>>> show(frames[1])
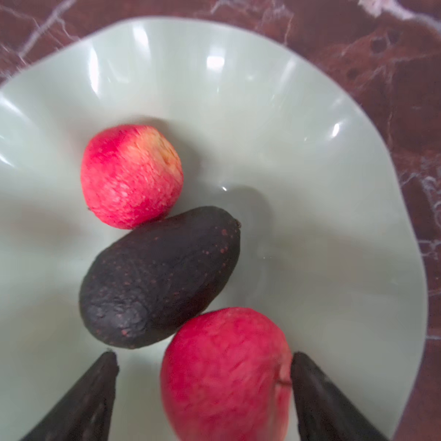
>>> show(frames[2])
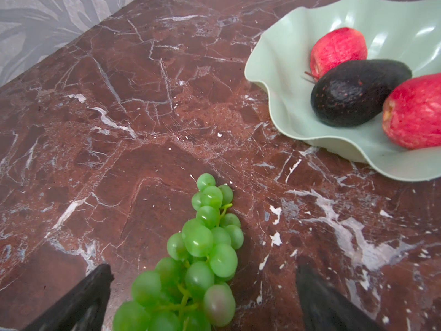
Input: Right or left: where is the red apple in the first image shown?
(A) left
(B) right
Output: (A) left
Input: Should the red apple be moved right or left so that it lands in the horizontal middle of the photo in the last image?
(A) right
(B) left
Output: (B) left
